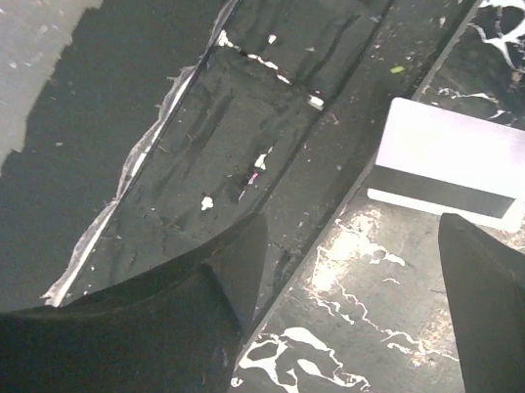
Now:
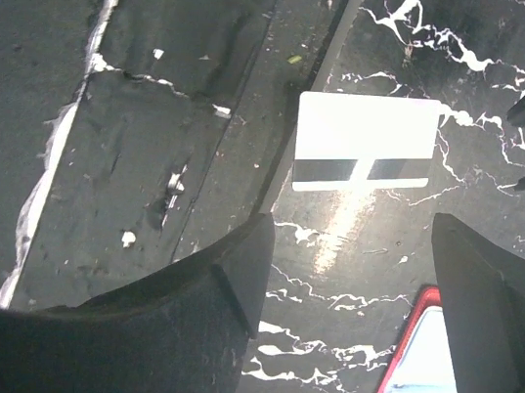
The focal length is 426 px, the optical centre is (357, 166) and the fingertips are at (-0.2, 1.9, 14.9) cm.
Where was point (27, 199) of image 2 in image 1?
[138, 142]
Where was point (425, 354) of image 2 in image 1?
out of view
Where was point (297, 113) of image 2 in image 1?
[387, 117]
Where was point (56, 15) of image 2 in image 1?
out of view
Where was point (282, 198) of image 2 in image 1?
[352, 202]
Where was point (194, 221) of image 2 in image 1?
[269, 208]
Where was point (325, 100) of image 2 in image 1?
[417, 109]
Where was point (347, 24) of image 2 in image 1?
[454, 40]
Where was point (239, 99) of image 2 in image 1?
[335, 96]
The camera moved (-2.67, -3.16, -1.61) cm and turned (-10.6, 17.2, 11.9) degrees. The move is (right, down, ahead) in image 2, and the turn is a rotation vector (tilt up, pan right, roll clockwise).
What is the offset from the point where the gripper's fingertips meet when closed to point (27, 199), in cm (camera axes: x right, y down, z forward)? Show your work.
In image 1: (138, 142)
Lens distortion: small
With the camera's turn undone = (138, 142) rotated by (10.6, -17.2, -11.9) degrees = (-77, 120)
Disparity in x = -77 - 27 = -104 px
Pixels from centre = -77 - 357 = -434 px
Depth = (focal length * move right - pixels from centre * move ahead) / disparity = (426 * (-2.67) - (-434) * (-1.61)) / (-104) = (-1137.42 - 698.74) / (-104) = -1836.16 / (-104) = 17.7 cm
Right of the camera ≈ -13.9 cm
Down from the camera ≈ 1.4 cm
From the fingertips = (right, down, depth) - fingertips = (-13.9, 1.4, 17.7) - (-0.2, 1.9, 14.9) = (-13.7, -0.5, 2.8) cm
Would the fingertips close on that exact spot? no
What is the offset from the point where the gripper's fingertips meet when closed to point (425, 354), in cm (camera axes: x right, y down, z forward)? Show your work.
In image 1: out of view, so can't triangulate
Depth by eye ≈ 30.0 cm
Right of the camera = (x - centre x) * depth / focal length = (425 - 357) * 30.0 / 426 = 4.8 cm
Down from the camera = (y - centre y) * depth / focal length = (354 - 166) * 30.0 / 426 = 13.2 cm
From the fingertips = (right, down, depth) - fingertips = (4.8, 13.2, 30.0) - (-0.2, 1.9, 14.9) = (5.0, 11.3, 15.1) cm
Would the fingertips close on that exact spot? no
